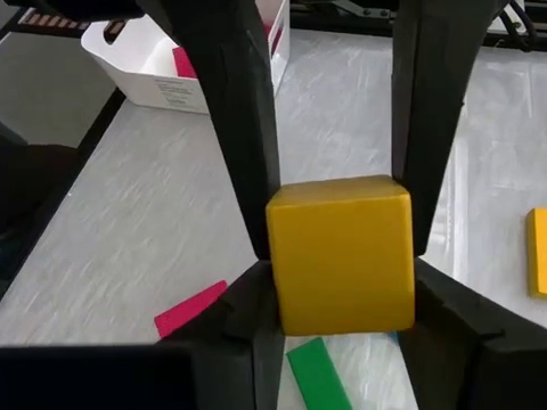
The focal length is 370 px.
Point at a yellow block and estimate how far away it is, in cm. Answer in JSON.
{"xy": [339, 220], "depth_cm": 7.8}
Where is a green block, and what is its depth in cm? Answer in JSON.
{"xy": [311, 363], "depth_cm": 27.2}
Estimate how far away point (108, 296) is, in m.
0.325
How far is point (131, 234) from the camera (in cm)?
35.3
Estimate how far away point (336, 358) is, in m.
0.286
